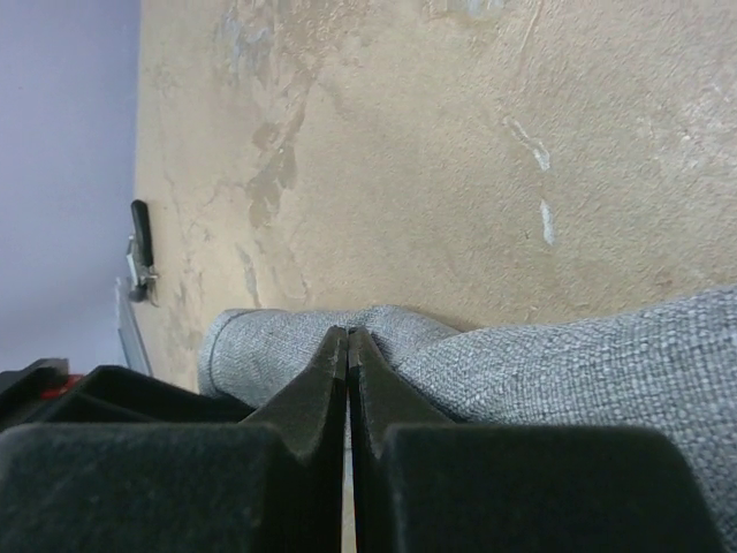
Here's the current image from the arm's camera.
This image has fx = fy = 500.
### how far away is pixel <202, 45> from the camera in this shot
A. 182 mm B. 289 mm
B

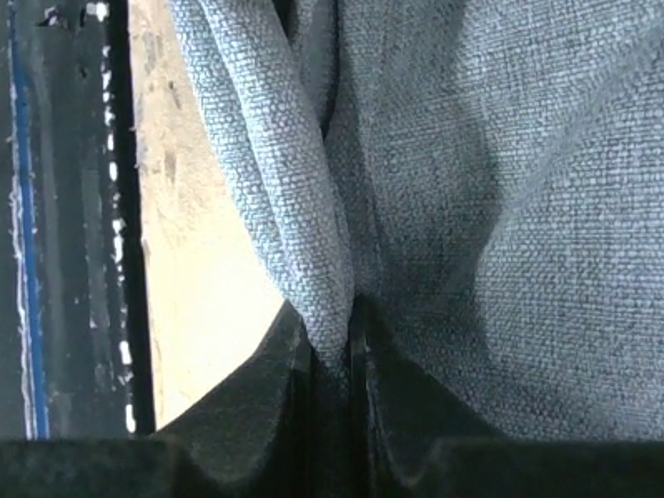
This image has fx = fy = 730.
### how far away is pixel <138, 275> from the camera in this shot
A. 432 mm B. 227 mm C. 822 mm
B

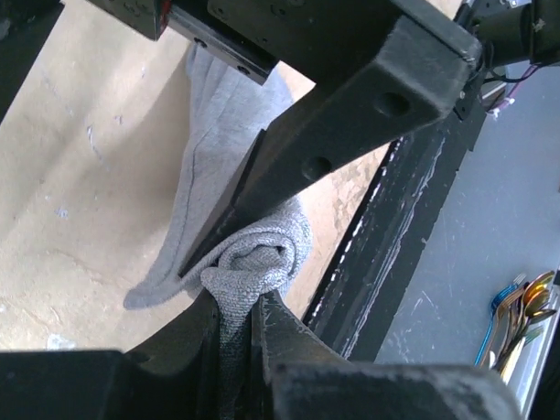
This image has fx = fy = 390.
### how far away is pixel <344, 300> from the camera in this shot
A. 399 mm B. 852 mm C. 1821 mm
A

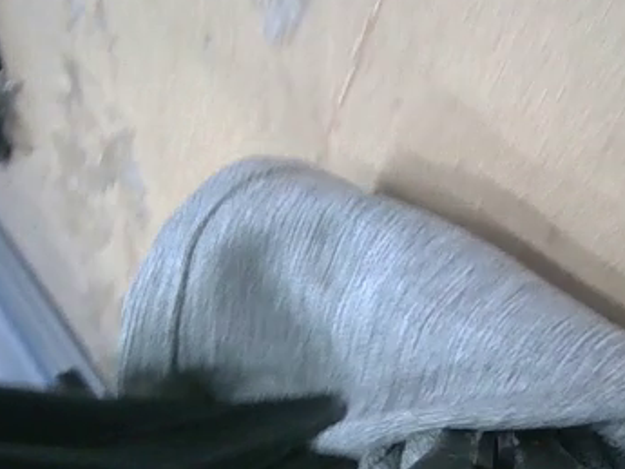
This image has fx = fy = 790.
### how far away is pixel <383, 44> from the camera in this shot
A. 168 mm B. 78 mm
A

